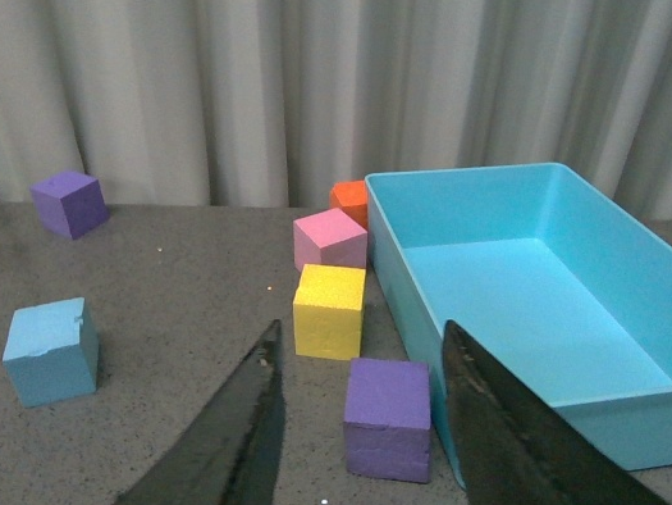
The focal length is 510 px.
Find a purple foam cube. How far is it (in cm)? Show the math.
Position in the image: (69, 203)
Edge pixels: (58, 173), (82, 234)
Size in pixels = sqrt((82 - 58)**2 + (234 - 173)**2) = 66 px
True size ~ 8.4 cm
Distance from the camera = focal length * true size / size in pixels = 510 * 8.4 / 66 = 64.9 cm
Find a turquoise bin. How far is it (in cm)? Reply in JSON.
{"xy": [521, 254], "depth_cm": 60.3}
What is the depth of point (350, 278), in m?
0.465
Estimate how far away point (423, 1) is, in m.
0.623
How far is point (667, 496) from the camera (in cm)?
35.1
